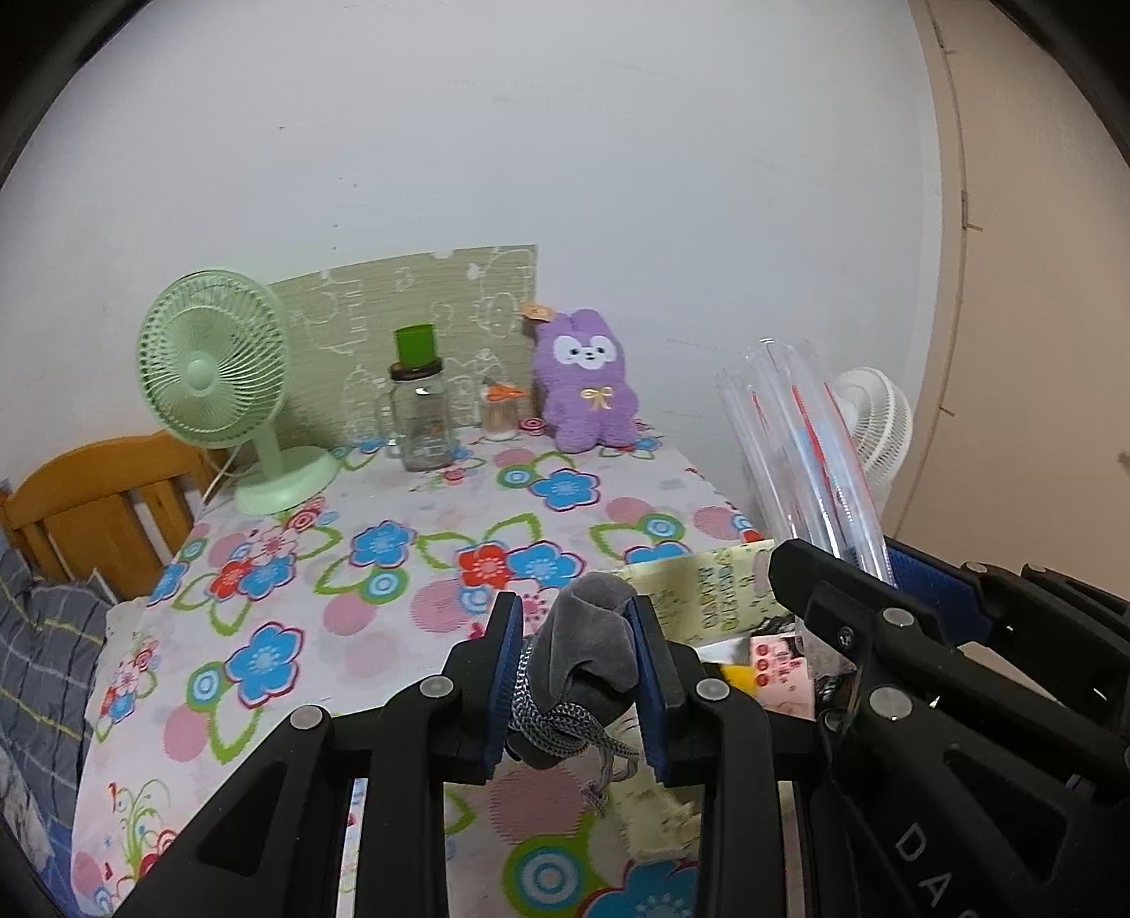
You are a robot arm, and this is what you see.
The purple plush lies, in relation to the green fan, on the right side of it in the image.
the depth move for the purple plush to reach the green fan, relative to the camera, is closer
